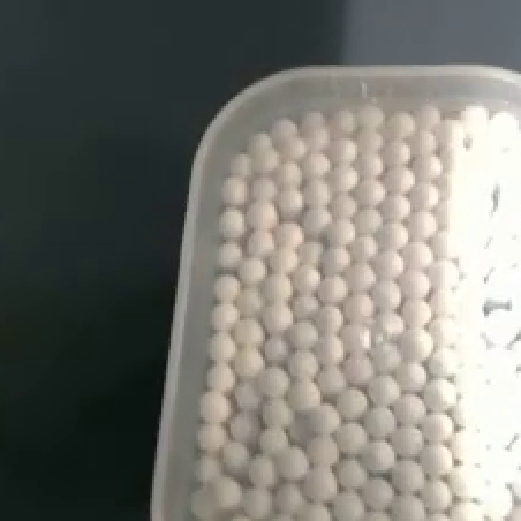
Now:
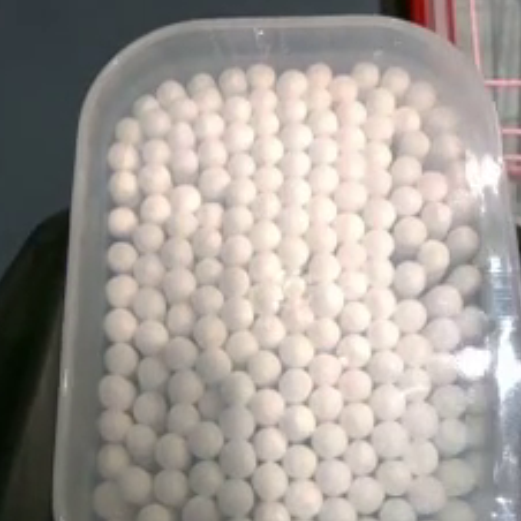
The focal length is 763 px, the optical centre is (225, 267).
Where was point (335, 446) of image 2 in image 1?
moved
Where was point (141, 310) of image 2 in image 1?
moved
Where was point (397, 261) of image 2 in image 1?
moved
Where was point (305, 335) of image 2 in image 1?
moved
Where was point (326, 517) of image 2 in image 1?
moved
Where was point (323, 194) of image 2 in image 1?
moved
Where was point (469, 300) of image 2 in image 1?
moved
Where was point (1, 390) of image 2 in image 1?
on the gripper
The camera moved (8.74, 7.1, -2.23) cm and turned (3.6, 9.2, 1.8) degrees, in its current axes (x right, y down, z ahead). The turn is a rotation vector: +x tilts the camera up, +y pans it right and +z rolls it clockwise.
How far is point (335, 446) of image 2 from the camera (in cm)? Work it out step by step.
In image 1: it moved, so can't triangulate
Depth by eye: about 9.7 cm
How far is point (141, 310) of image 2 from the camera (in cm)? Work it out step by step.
In image 1: it moved, so can't triangulate
Depth by eye: about 10.4 cm
